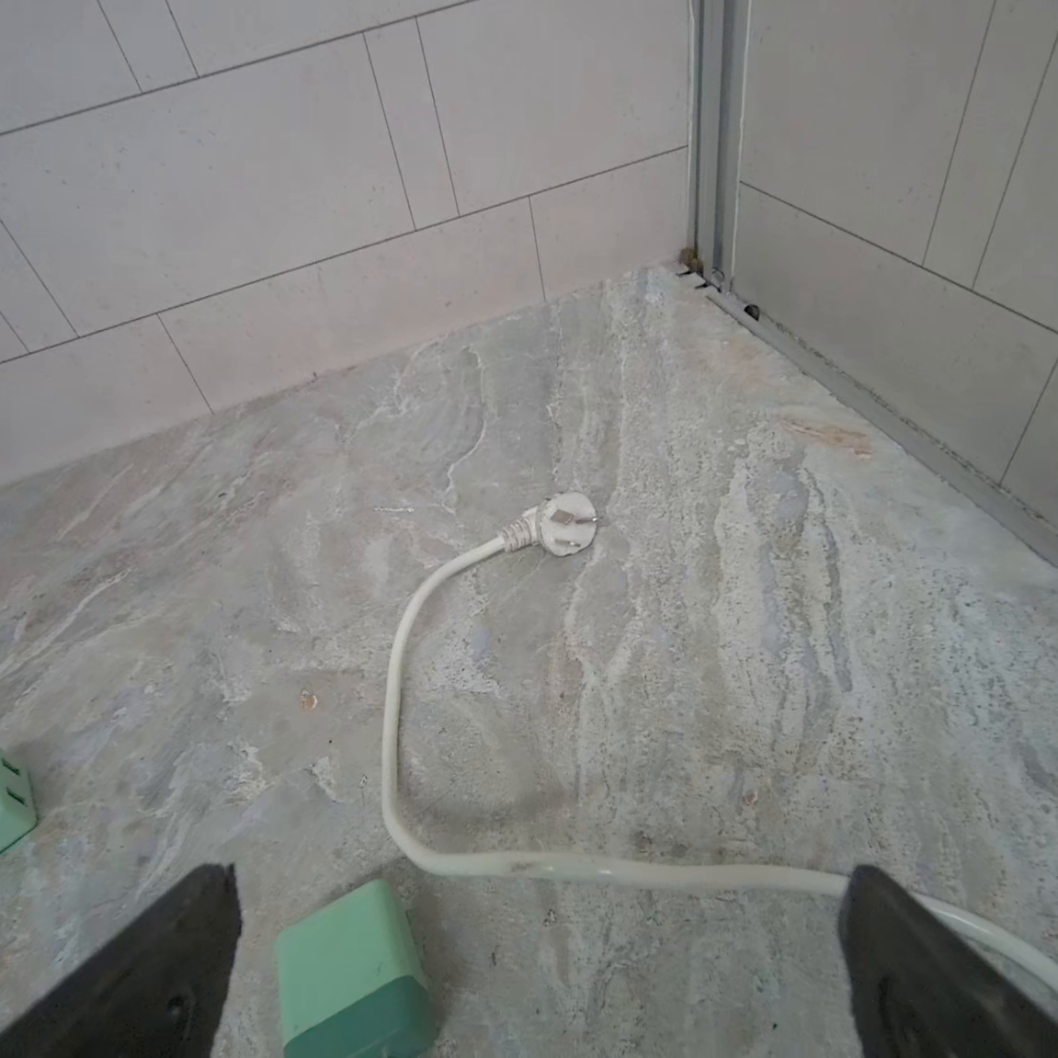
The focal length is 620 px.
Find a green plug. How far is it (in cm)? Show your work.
Pixel: (355, 998)
Endpoints: (279, 985), (420, 964)
Apparent size = √((420 − 279)² + (985 − 964)²) = 143 px
Physical size ≈ 4.7 cm
Distance from the camera = focal length × physical size ÷ apparent size = 620 × 4.7 ÷ 143 = 20.4 cm
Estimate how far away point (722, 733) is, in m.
0.25
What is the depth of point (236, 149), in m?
0.44
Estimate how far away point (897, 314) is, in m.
0.41
